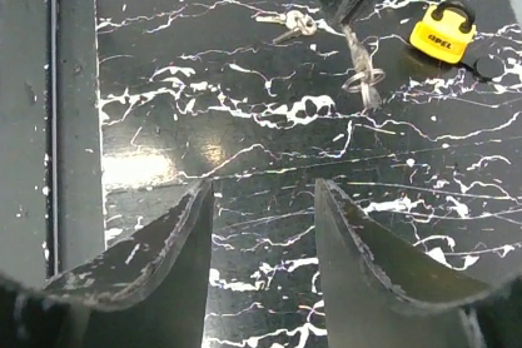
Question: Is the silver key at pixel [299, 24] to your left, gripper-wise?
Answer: No

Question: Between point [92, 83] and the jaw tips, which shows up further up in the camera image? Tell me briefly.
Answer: Point [92, 83] is further up in the camera image.

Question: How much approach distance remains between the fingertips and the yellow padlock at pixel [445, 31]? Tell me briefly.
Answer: Approximately 25.3 cm.

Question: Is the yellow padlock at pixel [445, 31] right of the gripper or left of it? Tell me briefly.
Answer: Looks like right.

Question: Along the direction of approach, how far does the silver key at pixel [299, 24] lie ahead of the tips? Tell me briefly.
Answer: Around 28.8 cm to go.

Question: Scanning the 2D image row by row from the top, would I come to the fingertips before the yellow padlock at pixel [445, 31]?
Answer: No.

